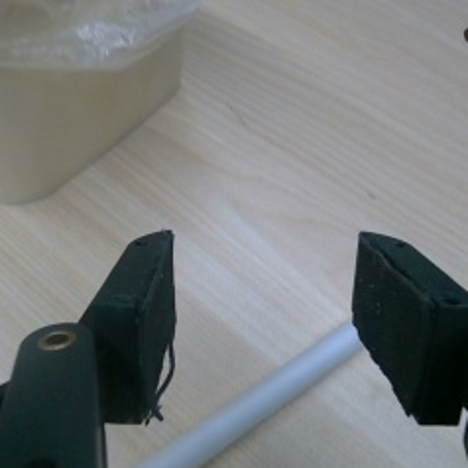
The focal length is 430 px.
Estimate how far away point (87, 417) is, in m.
0.05
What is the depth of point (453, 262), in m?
0.21
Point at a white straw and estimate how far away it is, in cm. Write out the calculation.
Location: (238, 417)
Edges: (243, 395), (261, 421)
Apparent span = sqrt((261 - 243)^2 + (421 - 395)^2) = 32 px
Real span ≈ 1.1 cm
Distance = focal length * real span / apparent span = 430 * 1.1 / 32 = 14.8 cm
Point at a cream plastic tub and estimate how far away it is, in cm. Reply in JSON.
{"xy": [12, 99], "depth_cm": 15.3}
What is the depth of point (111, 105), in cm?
20.2
